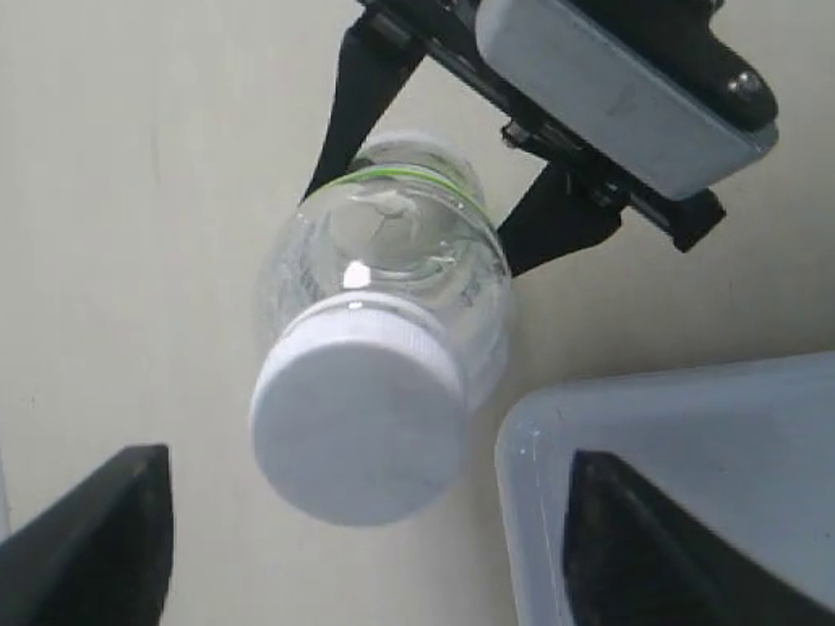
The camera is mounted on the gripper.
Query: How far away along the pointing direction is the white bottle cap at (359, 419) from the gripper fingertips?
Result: I'd say 2.2 cm.
